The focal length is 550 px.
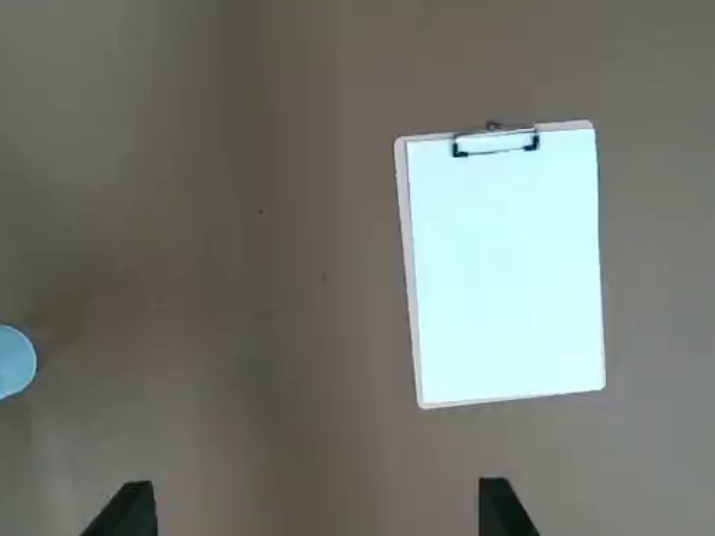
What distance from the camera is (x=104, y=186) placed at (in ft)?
1.971

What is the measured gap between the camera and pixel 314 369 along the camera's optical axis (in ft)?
2.039

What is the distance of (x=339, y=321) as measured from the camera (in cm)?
61.9

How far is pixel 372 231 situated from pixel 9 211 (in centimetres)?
40.0

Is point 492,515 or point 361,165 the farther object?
point 361,165

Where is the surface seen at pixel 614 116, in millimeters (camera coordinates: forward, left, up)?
(612, -284, 166)

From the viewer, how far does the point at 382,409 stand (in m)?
0.627

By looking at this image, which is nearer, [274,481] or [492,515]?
[492,515]

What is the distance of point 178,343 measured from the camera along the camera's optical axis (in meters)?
0.615

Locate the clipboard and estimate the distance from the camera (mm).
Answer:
(505, 264), 616 mm

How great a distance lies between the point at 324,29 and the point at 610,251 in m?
0.401

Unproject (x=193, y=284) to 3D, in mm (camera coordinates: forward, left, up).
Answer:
(611, 183, -19)

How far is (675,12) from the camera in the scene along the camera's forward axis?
1.987 ft

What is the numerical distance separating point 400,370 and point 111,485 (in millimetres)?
362

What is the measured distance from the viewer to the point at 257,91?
599 millimetres

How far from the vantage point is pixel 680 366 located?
24.91 inches

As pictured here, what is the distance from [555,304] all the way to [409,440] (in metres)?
0.228
